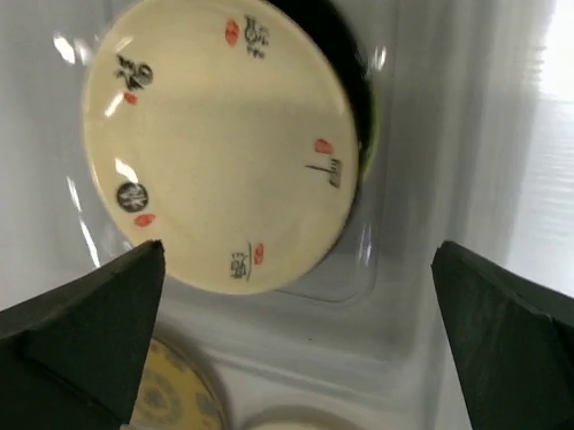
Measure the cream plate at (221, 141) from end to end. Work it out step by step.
Physical span ≈ 14.7 cm
Edges: (141, 2), (298, 276)
Span in pixels = √((298 - 141)² + (276 - 2)²) = 316 px
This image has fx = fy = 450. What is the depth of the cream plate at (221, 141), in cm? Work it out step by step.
Depth = focal length × physical span / span in pixels = 450 × 14.7 / 316 = 20.9 cm
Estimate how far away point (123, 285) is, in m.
0.114
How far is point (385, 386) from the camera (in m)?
0.286
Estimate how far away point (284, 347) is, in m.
0.306
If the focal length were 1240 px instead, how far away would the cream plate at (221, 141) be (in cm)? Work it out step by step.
Depth = focal length × physical span / span in pixels = 1240 × 14.7 / 316 = 57.7 cm
